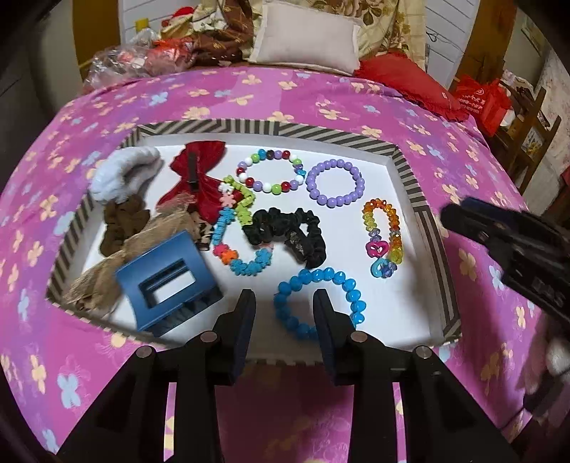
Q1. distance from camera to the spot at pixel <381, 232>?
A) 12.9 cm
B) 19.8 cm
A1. B)

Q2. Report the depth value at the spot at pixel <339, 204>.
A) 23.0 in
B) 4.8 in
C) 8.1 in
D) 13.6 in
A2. C)

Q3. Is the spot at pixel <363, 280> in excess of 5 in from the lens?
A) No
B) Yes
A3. B)

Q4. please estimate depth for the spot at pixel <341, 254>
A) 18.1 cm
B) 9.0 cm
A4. A)

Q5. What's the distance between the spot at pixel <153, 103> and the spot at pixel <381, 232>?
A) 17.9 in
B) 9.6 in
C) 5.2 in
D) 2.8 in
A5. A)

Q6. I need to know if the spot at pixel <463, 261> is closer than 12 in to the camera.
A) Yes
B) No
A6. A)

